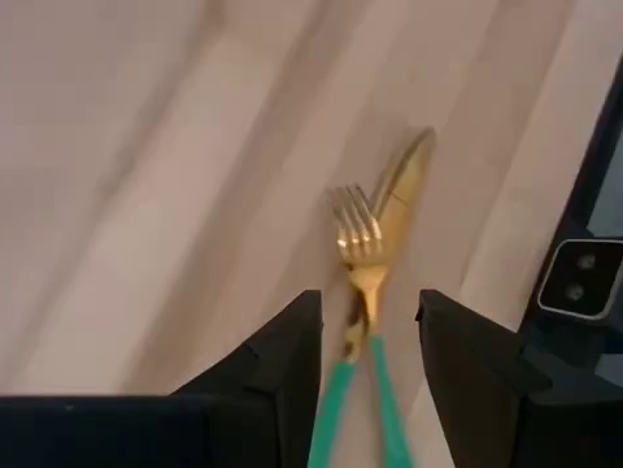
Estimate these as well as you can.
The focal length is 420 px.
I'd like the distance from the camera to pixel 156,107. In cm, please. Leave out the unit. 21.3
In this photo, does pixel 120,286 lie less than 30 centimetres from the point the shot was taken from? yep
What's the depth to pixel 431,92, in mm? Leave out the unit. 244
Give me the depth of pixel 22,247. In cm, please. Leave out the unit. 19.8
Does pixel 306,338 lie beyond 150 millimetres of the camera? nope
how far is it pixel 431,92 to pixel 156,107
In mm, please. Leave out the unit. 152
